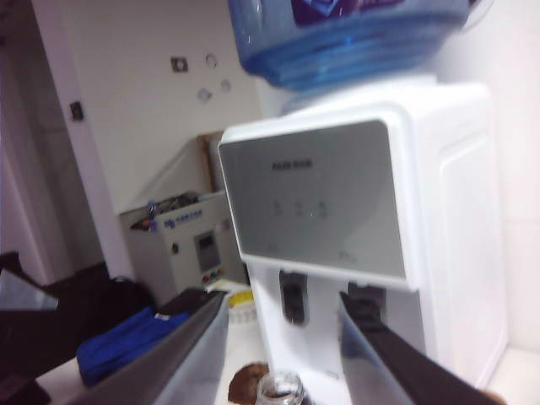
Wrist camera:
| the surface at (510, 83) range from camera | 0.48 meters |
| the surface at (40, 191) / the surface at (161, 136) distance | 1.63 meters |
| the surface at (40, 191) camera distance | 3.21 meters |
